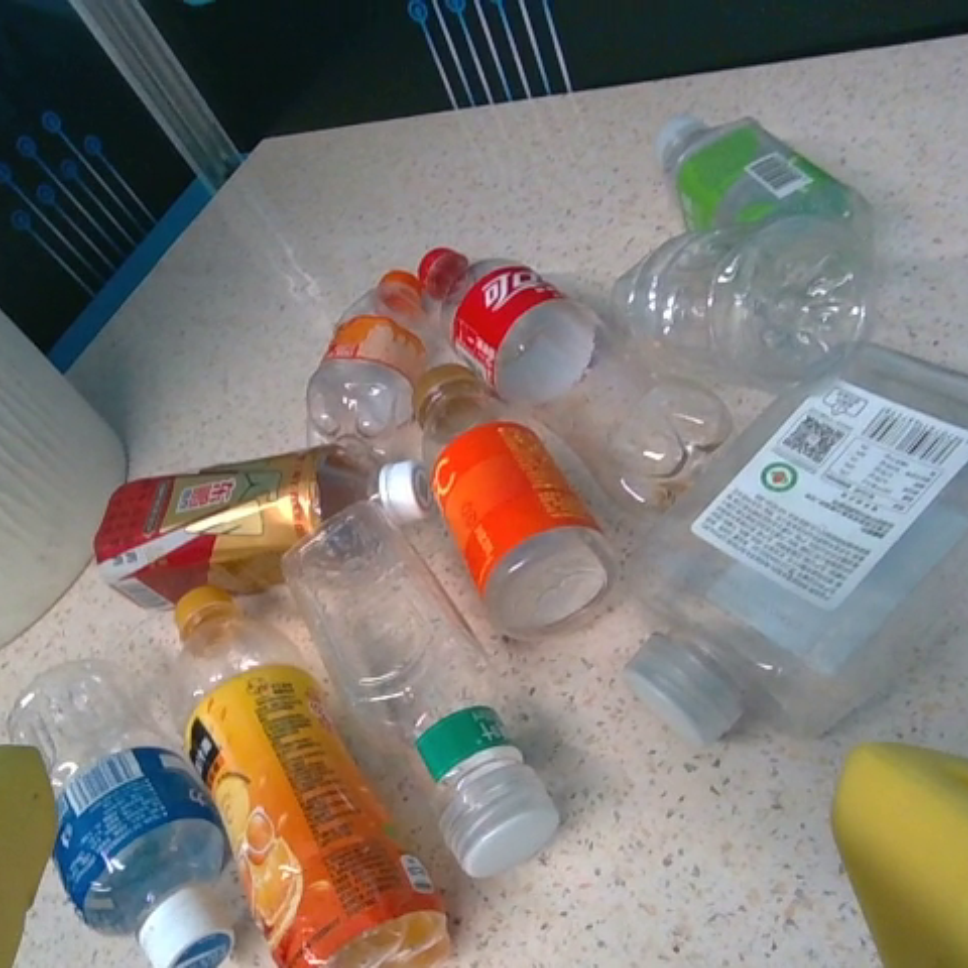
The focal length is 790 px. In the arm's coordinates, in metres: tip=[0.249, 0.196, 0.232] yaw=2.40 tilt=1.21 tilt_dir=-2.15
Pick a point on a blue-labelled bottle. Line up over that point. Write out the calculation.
Blue-labelled bottle: pixel (124, 817)
Going straight down, the gripper lands: below the picture
Error right in the picture ≈ -0.205 m
Error up in the picture ≈ 0.073 m
Picture right, in the arm's axes = (cos(yaw), sin(yaw)) = (cos(2.40), sin(2.40)) = (-0.737, 0.675)
Picture up, in the arm's axes = (-sin(yaw), cos(yaw)) = (-0.675, -0.737)
Move = error right × picture right + error up × picture up = -0.205 × (-0.737, 0.675) + 0.073 × (-0.675, -0.737) = (0.102, -0.192) m
New position = tip + move = (0.249, 0.196) + (0.102, -0.192) = (0.351, 0.004) m
Length of the move = √(0.102² + (-0.192)²) = 0.217 m
Lined up before the move (within 0.02 m)? 0.217 ≥ 0.02, so no
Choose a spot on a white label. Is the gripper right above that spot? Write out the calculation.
White label: pixel (829, 535)
Going straight down, the gripper lands: below the picture
Error right in the picture ≈ 0.075 m
Error up in the picture ≈ 0.131 m
Picture right, in the arm's axes = (cos(yaw), sin(yaw)) = (cos(2.40), sin(2.40)) = (-0.737, 0.675)
Picture up, in the arm's axes = (-sin(yaw), cos(yaw)) = (-0.675, -0.737)
Move = error right × picture right + error up × picture up = 0.075 × (-0.737, 0.675) + 0.131 × (-0.675, -0.737) = (-0.144, -0.046) m
New position = tip + move = (0.249, 0.196) + (-0.144, -0.046) = (0.105, 0.150) m
Length of the move = √((-0.144)² + (-0.046)²) = 0.151 m
Lined up (within 0.02 m)? 0.151 ≥ 0.02, so no
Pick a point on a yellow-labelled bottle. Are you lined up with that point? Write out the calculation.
Yellow-labelled bottle: pixel (295, 827)
Going straight down, the gripper lands: below the picture
Error right in the picture ≈ -0.124 m
Error up in the picture ≈ 0.059 m
Picture right, in the arm's axes = (cos(yaw), sin(yaw)) = (cos(2.40), sin(2.40)) = (-0.737, 0.675)
Picture up, in the arm's axes = (-sin(yaw), cos(yaw)) = (-0.675, -0.737)
Move = error right × picture right + error up × picture up = -0.124 × (-0.737, 0.675) + 0.059 × (-0.675, -0.737) = (0.052, -0.127) m
New position = tip + move = (0.249, 0.196) + (0.052, -0.127) = (0.301, 0.069) m
Length of the move = √(0.052² + (-0.127)²) = 0.137 m
Lined up (within 0.02 m)? 0.137 ≥ 0.02, so no
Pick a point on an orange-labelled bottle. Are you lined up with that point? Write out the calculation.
Orange-labelled bottle: pixel (517, 515)
Going straight down, the gripper lands: below the picture
Error right in the picture ≈ -0.032 m
Error up in the picture ≈ 0.168 m
Picture right, in the arm's axes = (cos(yaw), sin(yaw)) = (cos(2.40), sin(2.40)) = (-0.737, 0.675)
Picture up, in the arm's axes = (-sin(yaw), cos(yaw)) = (-0.675, -0.737)
Move = error right × picture right + error up × picture up = -0.032 × (-0.737, 0.675) + 0.168 × (-0.675, -0.737) = (-0.090, -0.145) m
New position = tip + move = (0.249, 0.196) + (-0.090, -0.145) = (0.159, 0.051) m
Length of the move = √((-0.090)² + (-0.145)²) = 0.171 m
Lined up (within 0.02 m)? 0.171 ≥ 0.02, so no
